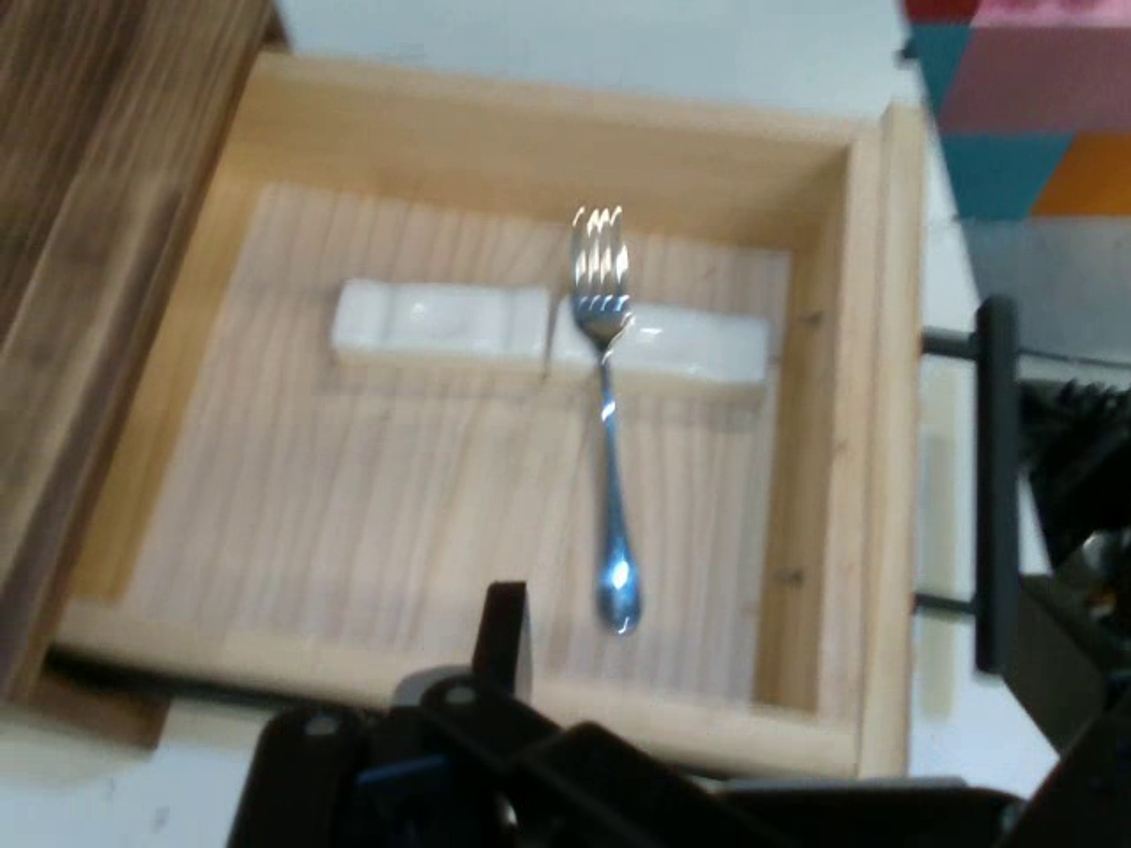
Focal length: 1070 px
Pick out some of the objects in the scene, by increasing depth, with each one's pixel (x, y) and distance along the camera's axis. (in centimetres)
wooden drawer: [251, 523], 50.1 cm
silver fork: [599, 299], 51.6 cm

